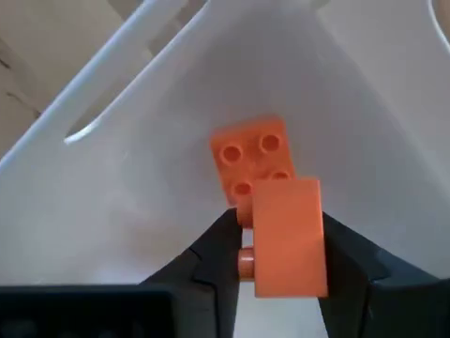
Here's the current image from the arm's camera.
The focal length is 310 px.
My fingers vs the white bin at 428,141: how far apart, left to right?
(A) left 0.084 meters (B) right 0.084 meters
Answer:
(B)
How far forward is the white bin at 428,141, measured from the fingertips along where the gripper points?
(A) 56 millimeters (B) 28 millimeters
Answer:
(A)
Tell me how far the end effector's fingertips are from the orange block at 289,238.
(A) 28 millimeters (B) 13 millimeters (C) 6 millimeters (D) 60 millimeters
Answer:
(A)
